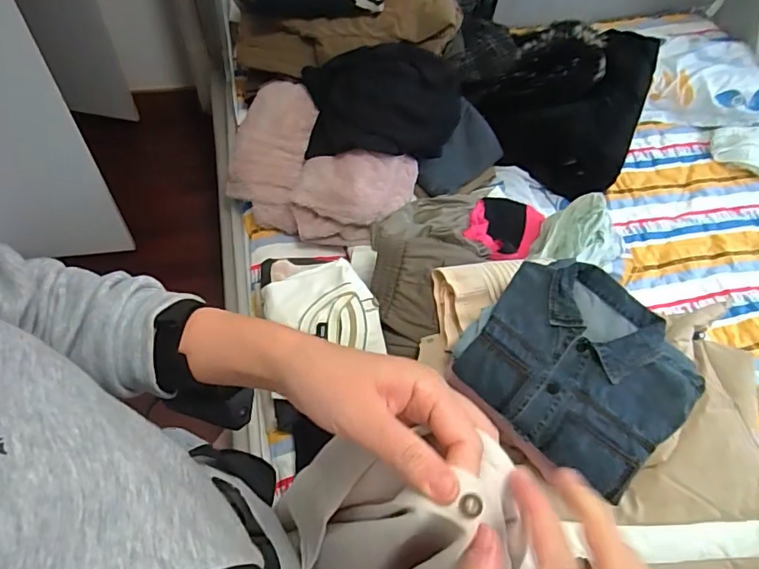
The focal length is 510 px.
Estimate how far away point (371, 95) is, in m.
1.12
